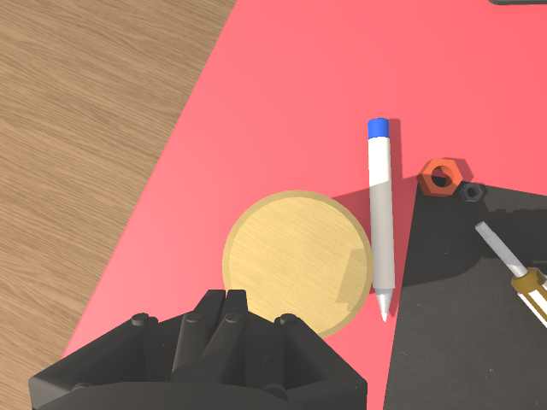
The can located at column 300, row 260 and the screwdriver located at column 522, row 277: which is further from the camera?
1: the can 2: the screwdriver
2
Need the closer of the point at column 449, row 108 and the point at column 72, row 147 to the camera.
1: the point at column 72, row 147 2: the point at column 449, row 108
2
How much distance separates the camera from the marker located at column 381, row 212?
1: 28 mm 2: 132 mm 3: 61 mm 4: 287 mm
4
